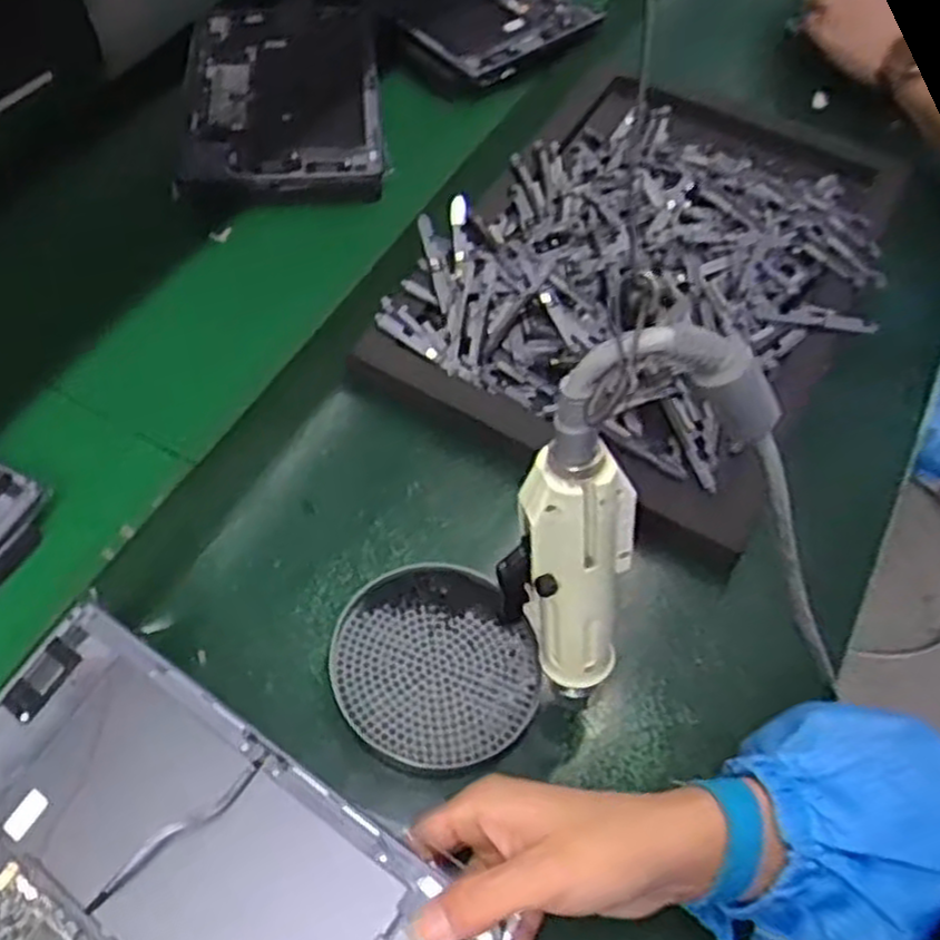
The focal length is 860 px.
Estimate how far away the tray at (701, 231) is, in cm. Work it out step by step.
Edges: (422, 213), (796, 412)
Actual size ≈ 31.1 cm
Apparent size = √((796 - 422)² + (412 - 213)²) = 424 px
Distance from the camera = focal length × actual size / apparent size = 860 × 31.1 / 424 = 63.1 cm
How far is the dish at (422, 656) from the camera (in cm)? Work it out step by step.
Edges: (327, 668), (541, 668)
Actual size ≈ 11.9 cm
Apparent size = 541 - 327 = 214 px
Distance from the camera = focal length × actual size / apparent size = 860 × 11.9 / 214 = 47.8 cm
